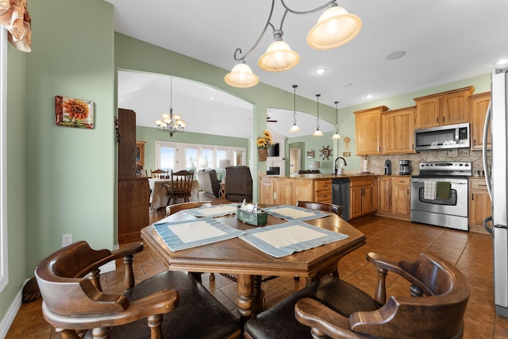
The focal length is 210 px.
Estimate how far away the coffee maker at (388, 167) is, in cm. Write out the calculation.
Edge pixels: (388, 159), (387, 175)
True span ≈ 37.3 cm
Apparent span = √((388 − 387)² + (175 − 159)²) = 16 px
Depth = focal length × true span / apparent span = 210 × 37.3 / 16 = 489.6 cm
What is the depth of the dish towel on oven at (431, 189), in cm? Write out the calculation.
Edge pixels: (430, 180), (430, 200)
True span ≈ 36.0 cm
Apparent span = 200 − 180 = 20 px
Depth = focal length × true span / apparent span = 210 × 36.0 / 20 = 378.0 cm
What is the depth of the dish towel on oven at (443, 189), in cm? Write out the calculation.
Edge pixels: (444, 181), (444, 199)
True span ≈ 31.3 cm
Apparent span = 199 − 181 = 18 px
Depth = focal length × true span / apparent span = 210 × 31.3 / 18 = 365.2 cm
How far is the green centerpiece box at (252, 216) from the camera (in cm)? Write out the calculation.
Edge pixels: (236, 215), (267, 219)
True span ≈ 18.7 cm
Apparent span = √((267 − 236)² + (219 − 215)²) = 31 px
Depth = focal length × true span / apparent span = 210 × 18.7 / 31 = 126.7 cm
